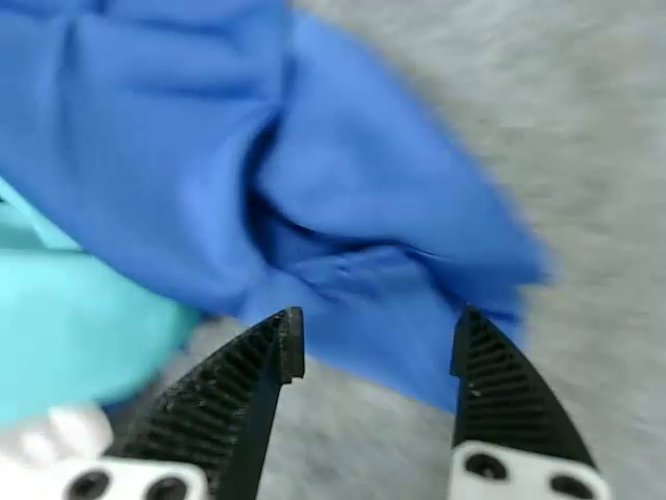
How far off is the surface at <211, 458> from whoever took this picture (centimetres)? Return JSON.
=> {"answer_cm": 8.0}
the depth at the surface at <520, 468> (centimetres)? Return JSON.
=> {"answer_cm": 7.4}
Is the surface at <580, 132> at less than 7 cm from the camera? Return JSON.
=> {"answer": false}
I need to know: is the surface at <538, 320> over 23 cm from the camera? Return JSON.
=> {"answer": false}
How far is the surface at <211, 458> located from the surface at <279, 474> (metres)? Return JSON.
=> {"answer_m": 0.117}
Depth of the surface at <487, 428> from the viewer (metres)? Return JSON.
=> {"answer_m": 0.087}
